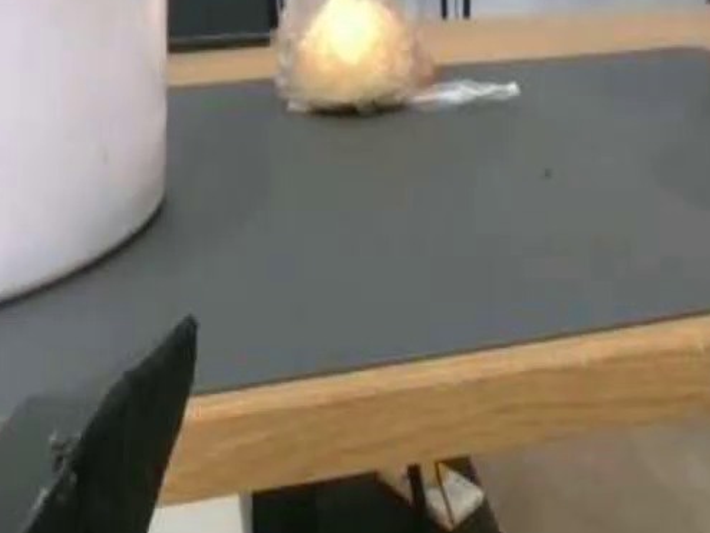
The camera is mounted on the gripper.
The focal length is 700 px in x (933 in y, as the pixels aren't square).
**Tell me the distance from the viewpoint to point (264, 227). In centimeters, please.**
32

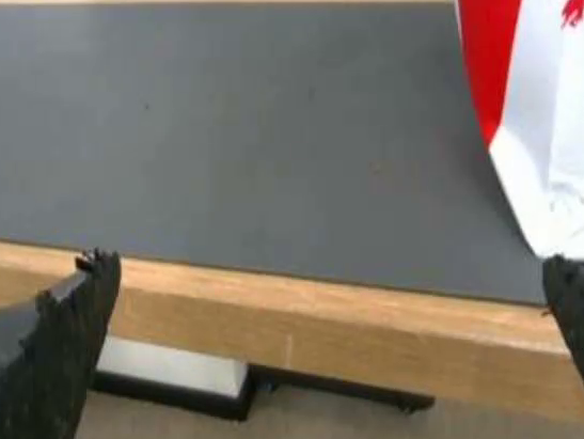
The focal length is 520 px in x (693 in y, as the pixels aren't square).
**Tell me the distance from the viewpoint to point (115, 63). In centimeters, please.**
45

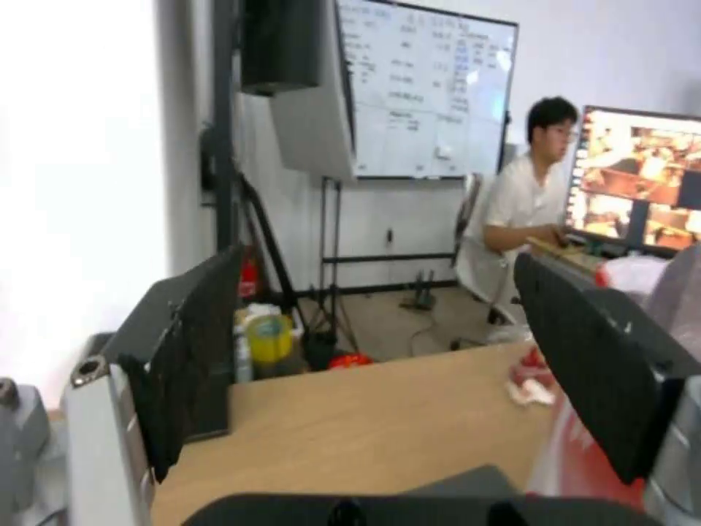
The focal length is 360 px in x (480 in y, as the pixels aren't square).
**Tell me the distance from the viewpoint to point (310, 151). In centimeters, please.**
179

